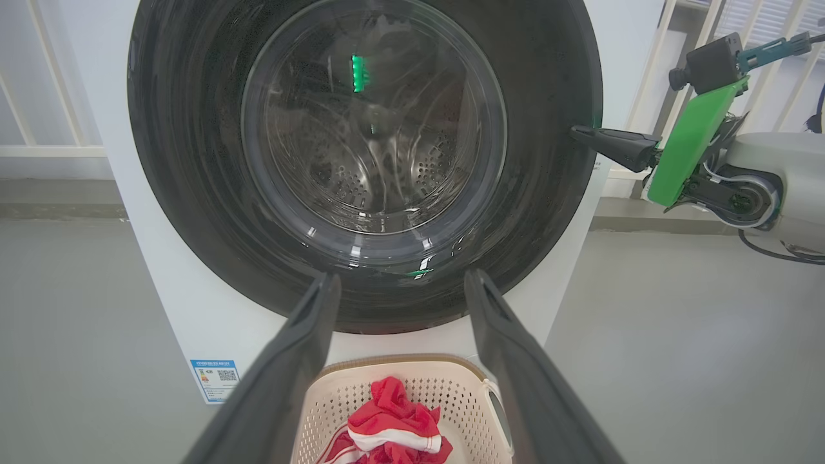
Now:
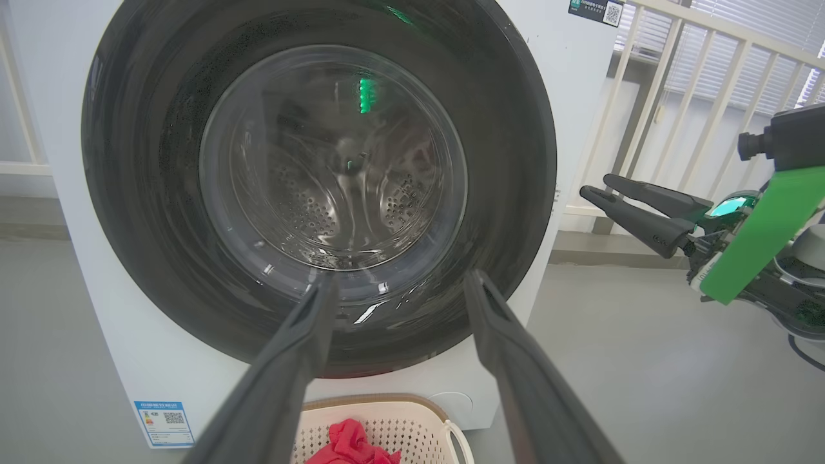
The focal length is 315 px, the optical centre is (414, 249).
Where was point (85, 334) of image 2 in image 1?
[142, 305]
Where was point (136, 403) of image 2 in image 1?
[193, 362]
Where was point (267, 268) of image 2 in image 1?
[310, 231]
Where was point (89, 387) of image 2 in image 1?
[150, 351]
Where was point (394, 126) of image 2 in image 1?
[428, 82]
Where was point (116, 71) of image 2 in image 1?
[158, 39]
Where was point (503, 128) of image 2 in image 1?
[545, 75]
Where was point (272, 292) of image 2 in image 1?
[317, 253]
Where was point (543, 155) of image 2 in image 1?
[588, 103]
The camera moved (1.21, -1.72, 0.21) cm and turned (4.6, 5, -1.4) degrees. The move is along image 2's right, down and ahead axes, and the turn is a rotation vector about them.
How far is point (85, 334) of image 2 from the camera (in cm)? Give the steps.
In image 1: (142, 305)
Lens distortion: too large to triangulate
Estimated depth ≈ 71.2 cm
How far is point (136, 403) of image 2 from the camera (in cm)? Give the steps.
In image 1: (193, 362)
Lens distortion: too large to triangulate
Estimated depth ≈ 44.7 cm
